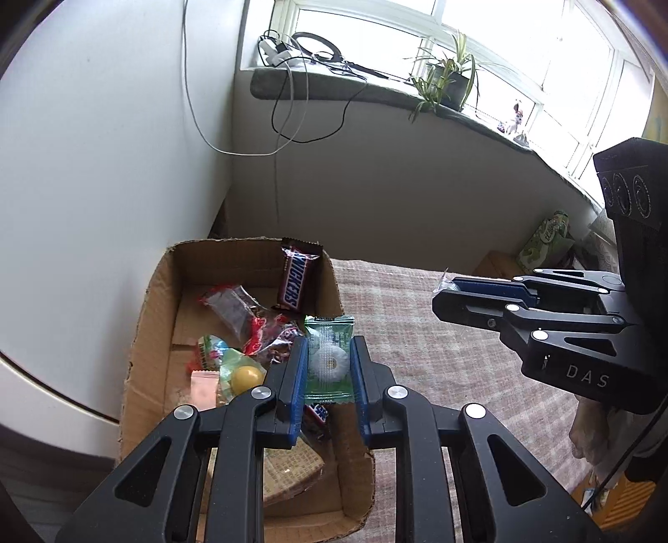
<question>Estimate the real-world distance between the pink sachet near x=205, y=386 and the yellow ball candy near x=246, y=376. Measure in millimeters.</question>
<answer>33 millimeters</answer>
<question>Estimate the real-world distance between the open cardboard box near x=142, y=334 and the windowsill near x=376, y=94. Measure in millimeters.</question>
<answer>612 millimeters</answer>
<question>Estimate the real-world distance between the potted plant near x=449, y=79 and the green mint packet near x=329, y=359. Measure in millimeters.</question>
<answer>666 millimeters</answer>
<question>Estimate the real-world distance between the spot at pixel x=154, y=298 and the spot at pixel x=145, y=408. Measure in millimeters.</question>
<answer>99 millimeters</answer>
<question>Estimate the real-world distance between the spot at pixel x=517, y=108 and the spot at pixel x=377, y=59. Measure in millimeters.</question>
<answer>700 millimeters</answer>
<question>Estimate the real-world distance between the spot at pixel x=231, y=78 and the spot at pixel x=434, y=120. Measure in millimeters.</question>
<answer>488 millimeters</answer>
<question>From the camera, how far is the green mint packet near x=329, y=359? Measure in millimeters.</question>
<answer>116 millimeters</answer>
